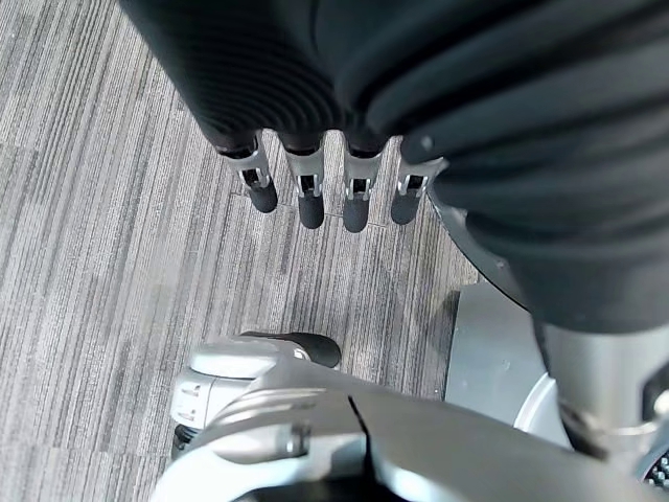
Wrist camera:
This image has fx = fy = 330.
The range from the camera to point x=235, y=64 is 6.8 cm.
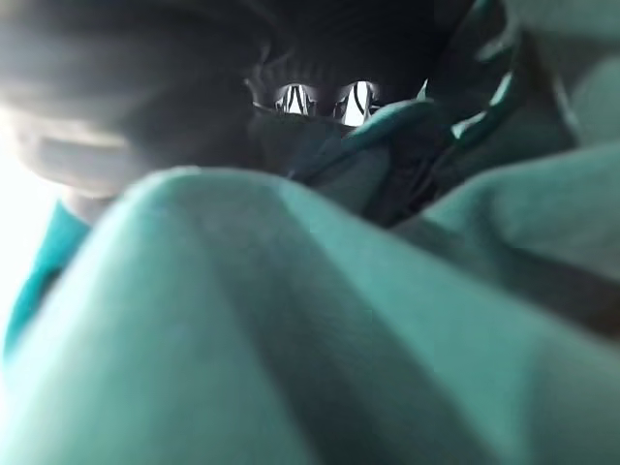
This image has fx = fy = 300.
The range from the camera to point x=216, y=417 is 2.9 cm.
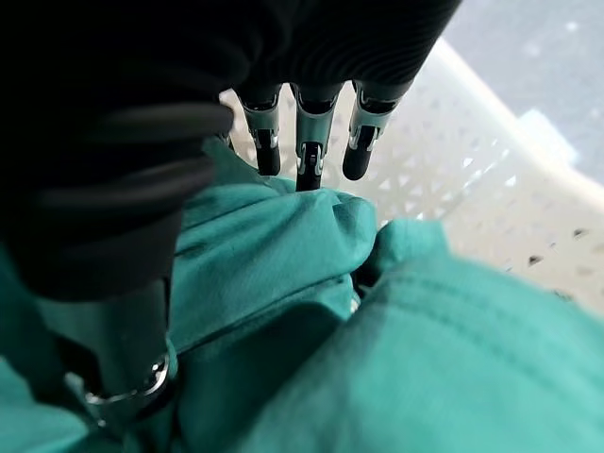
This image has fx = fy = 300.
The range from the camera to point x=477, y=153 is 38.6 cm.
